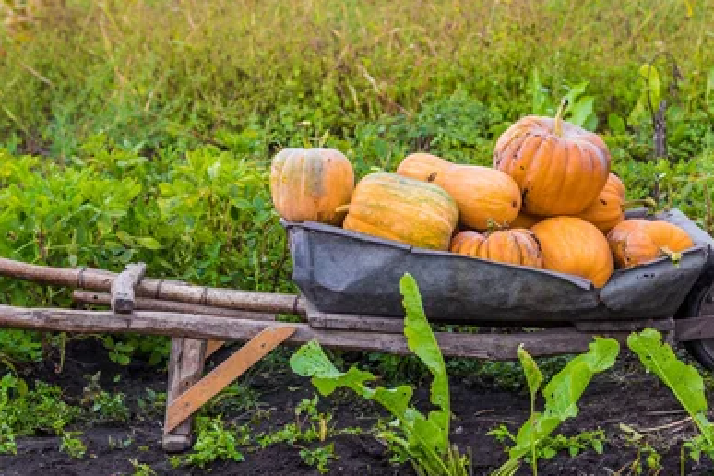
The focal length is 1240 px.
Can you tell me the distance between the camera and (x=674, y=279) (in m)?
3.25

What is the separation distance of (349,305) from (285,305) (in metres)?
0.28

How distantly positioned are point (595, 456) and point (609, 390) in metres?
0.60

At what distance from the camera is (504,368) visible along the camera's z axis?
12.5 ft

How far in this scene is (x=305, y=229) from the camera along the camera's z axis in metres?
3.19

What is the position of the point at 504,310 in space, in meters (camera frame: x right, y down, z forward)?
(0.38, 0.19, 3.23)

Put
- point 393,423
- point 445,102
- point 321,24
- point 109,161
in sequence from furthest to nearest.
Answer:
1. point 321,24
2. point 445,102
3. point 109,161
4. point 393,423

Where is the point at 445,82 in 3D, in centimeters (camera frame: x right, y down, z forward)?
(42, -74, 587)

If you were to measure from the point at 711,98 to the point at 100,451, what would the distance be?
3493 millimetres

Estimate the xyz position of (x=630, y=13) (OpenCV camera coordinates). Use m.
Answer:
(1.50, -1.24, 6.88)

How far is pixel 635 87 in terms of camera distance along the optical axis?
5698 millimetres

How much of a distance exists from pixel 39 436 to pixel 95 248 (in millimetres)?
668

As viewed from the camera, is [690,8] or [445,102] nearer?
[445,102]

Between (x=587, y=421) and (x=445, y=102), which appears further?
(x=445, y=102)

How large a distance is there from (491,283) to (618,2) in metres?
4.25

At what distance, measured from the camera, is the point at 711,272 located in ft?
11.3

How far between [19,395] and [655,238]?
190 centimetres

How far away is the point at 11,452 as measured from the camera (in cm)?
325

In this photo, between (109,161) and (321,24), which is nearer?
(109,161)

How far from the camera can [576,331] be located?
10.9 ft

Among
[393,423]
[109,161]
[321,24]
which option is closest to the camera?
[393,423]

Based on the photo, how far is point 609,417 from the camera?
10.9 feet

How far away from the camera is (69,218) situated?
386 cm
